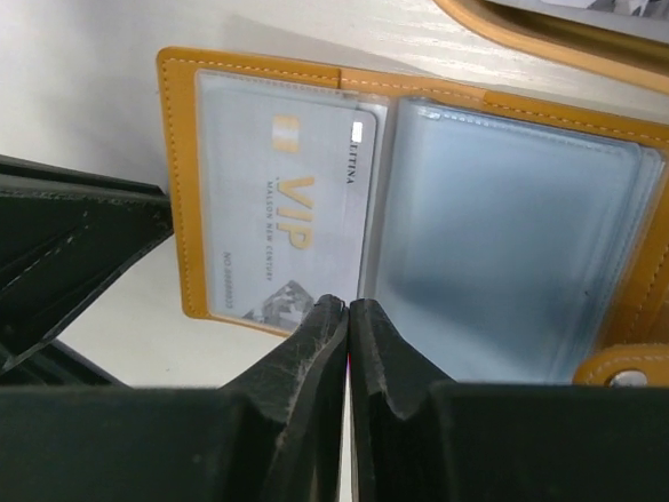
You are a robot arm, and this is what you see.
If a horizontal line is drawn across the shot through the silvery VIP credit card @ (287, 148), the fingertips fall below it.
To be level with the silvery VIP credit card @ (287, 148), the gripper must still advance 4 cm.
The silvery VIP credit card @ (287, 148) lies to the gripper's left.
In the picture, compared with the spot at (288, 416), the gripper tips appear higher.
